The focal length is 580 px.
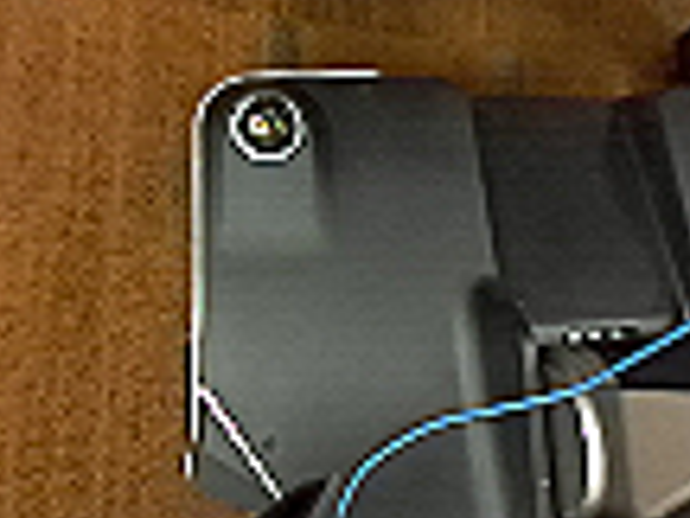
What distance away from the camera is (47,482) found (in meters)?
0.67

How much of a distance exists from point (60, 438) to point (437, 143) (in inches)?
20.54

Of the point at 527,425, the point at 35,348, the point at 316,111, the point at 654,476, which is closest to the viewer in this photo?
the point at 654,476

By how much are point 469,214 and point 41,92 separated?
553mm

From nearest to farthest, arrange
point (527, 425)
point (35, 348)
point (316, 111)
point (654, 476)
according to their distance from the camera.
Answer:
1. point (654, 476)
2. point (527, 425)
3. point (316, 111)
4. point (35, 348)

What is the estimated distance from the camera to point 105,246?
71.2 cm

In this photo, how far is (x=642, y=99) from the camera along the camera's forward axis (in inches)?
21.27

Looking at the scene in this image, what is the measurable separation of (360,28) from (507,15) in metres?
0.23

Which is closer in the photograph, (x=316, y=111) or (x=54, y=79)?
(x=316, y=111)

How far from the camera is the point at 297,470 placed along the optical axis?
396 mm

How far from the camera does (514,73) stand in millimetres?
818

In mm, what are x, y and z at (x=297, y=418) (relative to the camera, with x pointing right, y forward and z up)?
(-32, 405, -110)

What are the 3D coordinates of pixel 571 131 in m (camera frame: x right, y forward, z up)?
(0.221, 0.543, 0.125)

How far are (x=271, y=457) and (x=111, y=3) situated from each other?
62.6 cm

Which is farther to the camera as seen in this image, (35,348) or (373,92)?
(35,348)

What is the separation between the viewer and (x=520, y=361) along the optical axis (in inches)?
15.41

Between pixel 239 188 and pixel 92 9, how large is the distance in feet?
1.50

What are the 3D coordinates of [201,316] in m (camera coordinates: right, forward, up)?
(-0.099, 0.422, -0.040)

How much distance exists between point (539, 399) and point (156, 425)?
1.592 feet

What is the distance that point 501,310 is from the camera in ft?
1.39

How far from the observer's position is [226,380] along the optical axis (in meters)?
0.41

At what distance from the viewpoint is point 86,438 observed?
678 millimetres

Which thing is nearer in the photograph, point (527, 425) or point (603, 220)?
point (527, 425)
